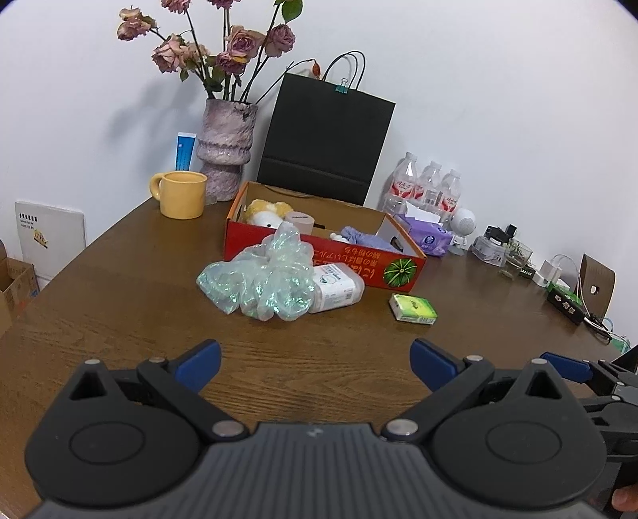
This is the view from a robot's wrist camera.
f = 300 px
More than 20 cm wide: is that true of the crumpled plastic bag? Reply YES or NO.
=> NO
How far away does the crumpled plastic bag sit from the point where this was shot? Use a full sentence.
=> Judging by eye, the crumpled plastic bag is 31.9 cm from the camera.
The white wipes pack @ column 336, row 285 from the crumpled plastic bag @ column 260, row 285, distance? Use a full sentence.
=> The straight-line distance between the white wipes pack and the crumpled plastic bag is 11.1 cm.
